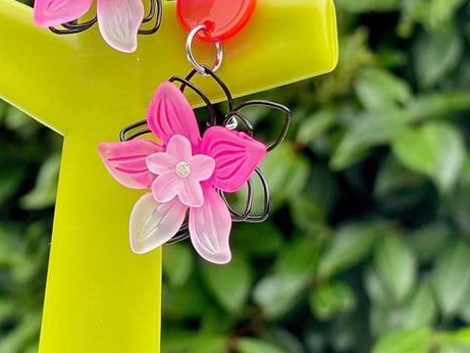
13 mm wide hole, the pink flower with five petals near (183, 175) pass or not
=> No.
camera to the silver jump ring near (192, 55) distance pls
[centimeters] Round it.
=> 23 cm.
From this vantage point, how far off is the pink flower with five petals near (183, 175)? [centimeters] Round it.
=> 22 cm.
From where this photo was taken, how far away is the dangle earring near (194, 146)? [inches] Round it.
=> 9 in.
